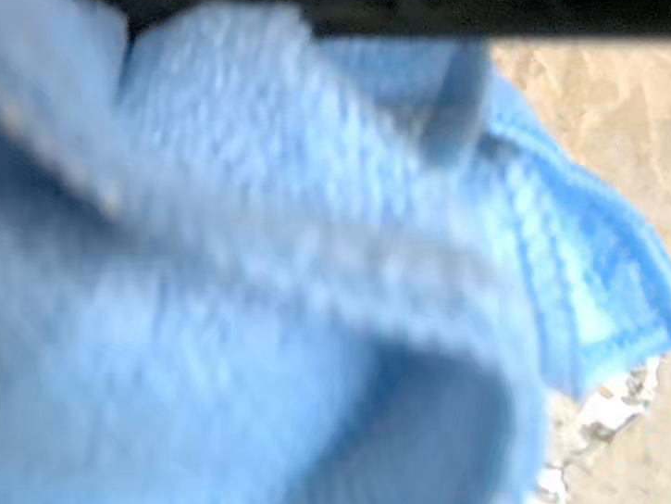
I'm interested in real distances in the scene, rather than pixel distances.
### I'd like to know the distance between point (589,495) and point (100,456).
approximately 0.102 m

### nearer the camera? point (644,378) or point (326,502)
point (326,502)

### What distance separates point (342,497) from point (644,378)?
approximately 0.092 m

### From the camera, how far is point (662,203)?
approximately 0.145 m

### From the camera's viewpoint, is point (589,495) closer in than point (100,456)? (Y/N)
N

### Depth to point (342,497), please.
approximately 0.067 m

